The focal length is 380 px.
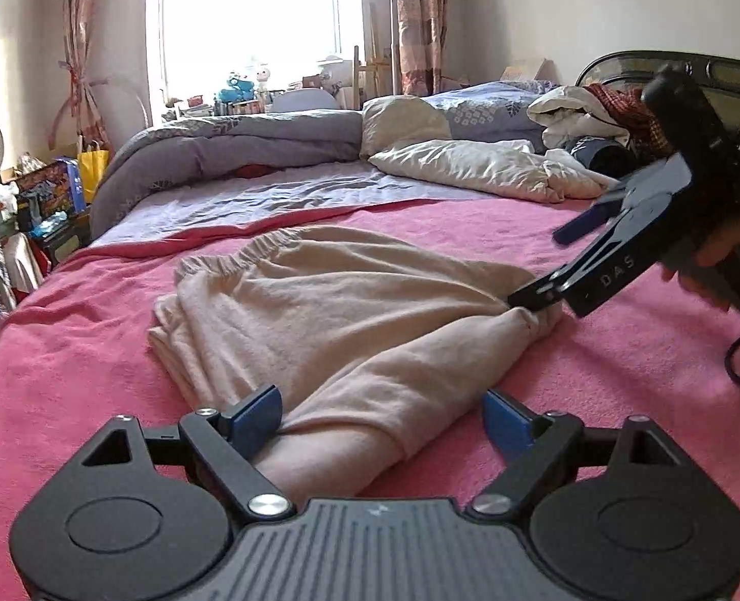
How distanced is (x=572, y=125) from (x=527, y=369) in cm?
83.0

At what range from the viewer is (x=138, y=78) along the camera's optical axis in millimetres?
1718

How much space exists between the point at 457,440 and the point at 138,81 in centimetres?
258.5

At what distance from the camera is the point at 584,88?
0.771m

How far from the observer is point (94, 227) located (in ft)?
2.559

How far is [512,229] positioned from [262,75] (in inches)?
115.72

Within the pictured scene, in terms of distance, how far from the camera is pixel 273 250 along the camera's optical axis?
0.255 meters

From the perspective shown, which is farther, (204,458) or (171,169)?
(171,169)

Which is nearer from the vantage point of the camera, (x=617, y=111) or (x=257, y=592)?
(x=257, y=592)

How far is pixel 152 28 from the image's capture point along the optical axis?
1713 millimetres

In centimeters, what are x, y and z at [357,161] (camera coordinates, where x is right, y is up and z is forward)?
(-3.5, 37.3, 96.6)

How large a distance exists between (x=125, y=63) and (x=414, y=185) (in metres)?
2.252

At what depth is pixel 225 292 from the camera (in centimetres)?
22.1

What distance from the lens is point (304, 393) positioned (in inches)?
6.15

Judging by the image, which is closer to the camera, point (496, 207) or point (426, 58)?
point (496, 207)

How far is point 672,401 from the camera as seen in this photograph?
14.3cm

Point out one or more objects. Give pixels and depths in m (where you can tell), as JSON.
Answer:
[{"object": "grey-purple duvet", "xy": [228, 141], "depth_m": 0.856}, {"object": "pink blanket", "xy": [101, 355], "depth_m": 0.201}, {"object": "black cable", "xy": [730, 366]}, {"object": "elastic waistband", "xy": [243, 257]}]

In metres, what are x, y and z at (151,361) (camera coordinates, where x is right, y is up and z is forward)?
(-0.131, -0.036, 0.197)
